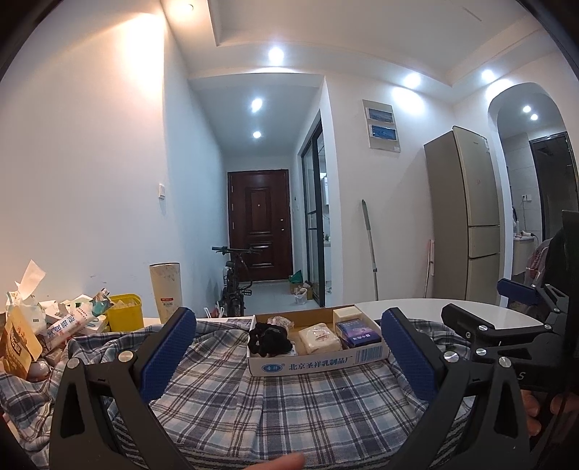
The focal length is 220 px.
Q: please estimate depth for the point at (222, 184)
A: 11.9 ft
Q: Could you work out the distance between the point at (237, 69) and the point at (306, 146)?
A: 5.3 ft
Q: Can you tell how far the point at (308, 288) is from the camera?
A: 10.2 ft
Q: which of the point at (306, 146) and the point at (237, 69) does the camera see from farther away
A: the point at (306, 146)
